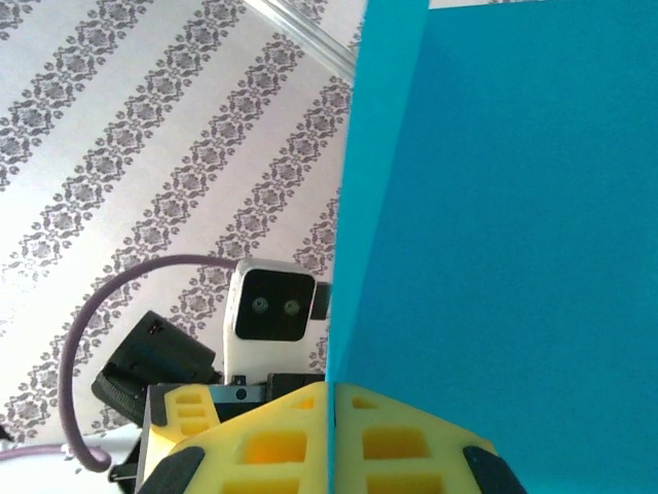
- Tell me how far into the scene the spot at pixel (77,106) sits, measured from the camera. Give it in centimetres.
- 69.1 centimetres
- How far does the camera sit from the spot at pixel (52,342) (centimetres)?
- 67.4 centimetres
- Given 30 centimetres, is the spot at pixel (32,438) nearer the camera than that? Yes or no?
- no
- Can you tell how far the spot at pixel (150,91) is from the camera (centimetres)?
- 72.0 centimetres
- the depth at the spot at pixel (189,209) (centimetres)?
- 73.5 centimetres
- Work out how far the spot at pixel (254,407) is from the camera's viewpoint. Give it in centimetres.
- 22.3 centimetres
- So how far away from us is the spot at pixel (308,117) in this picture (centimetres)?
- 79.3 centimetres
